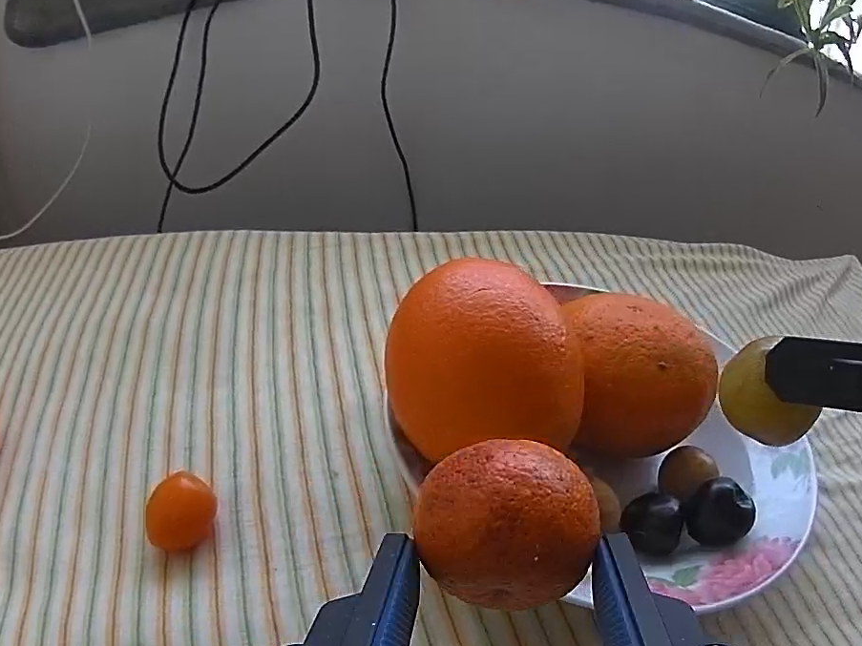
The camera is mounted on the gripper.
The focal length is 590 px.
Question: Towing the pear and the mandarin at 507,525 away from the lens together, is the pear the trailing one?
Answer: no

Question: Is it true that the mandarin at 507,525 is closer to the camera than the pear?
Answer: yes

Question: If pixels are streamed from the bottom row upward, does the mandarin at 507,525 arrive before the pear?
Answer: yes

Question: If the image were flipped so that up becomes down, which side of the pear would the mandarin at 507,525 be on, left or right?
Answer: left

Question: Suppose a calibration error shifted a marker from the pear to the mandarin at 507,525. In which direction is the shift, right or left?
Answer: left

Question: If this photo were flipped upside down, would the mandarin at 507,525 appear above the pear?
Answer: yes

